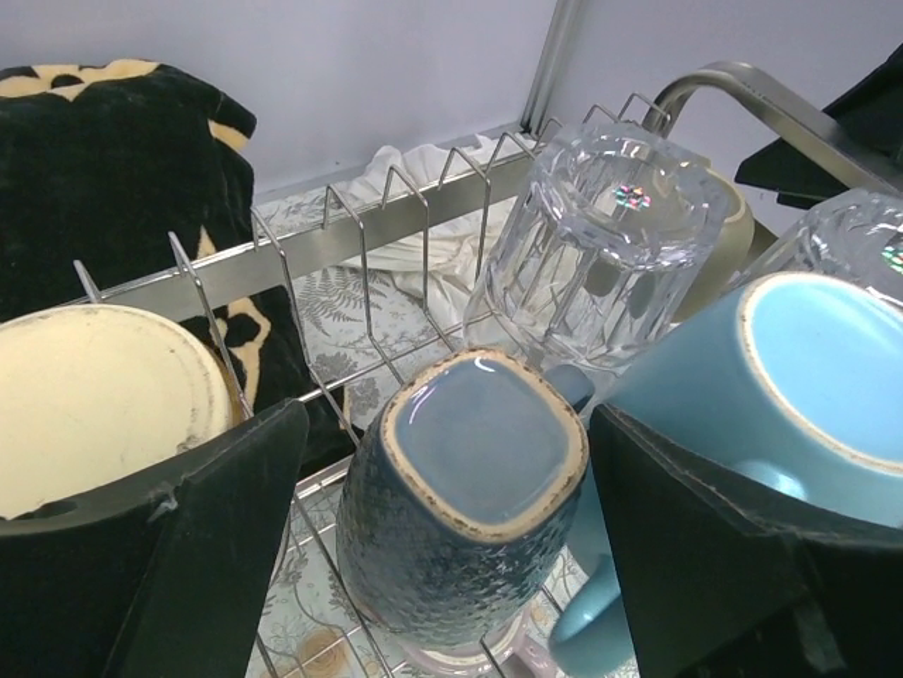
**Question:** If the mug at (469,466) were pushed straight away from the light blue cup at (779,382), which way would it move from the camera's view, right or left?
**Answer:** left

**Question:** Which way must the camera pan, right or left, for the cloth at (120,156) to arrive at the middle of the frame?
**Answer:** left

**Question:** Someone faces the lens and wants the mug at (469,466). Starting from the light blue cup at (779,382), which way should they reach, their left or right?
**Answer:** right

